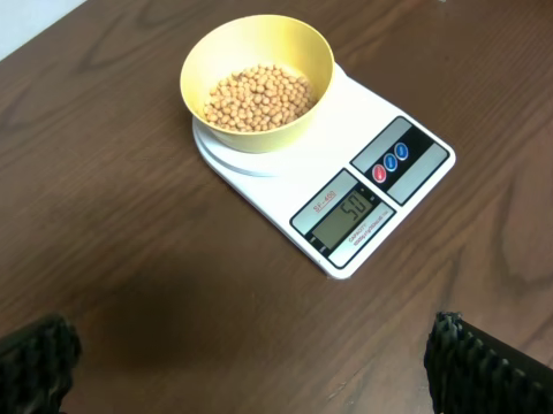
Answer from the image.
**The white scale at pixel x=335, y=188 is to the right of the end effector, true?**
yes

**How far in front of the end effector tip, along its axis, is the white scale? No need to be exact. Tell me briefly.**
Roughly 8 inches ahead of the tips.

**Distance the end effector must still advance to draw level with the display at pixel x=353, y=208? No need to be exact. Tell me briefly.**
About 8 inches, forward only.

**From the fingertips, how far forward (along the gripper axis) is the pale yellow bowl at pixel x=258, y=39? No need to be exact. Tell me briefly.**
Still 11 inches.

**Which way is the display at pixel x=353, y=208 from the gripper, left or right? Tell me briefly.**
Confirmed: right.

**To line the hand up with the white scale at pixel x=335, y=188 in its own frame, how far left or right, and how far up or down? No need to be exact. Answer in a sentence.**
Shift 3 inches right and 2 inches down.

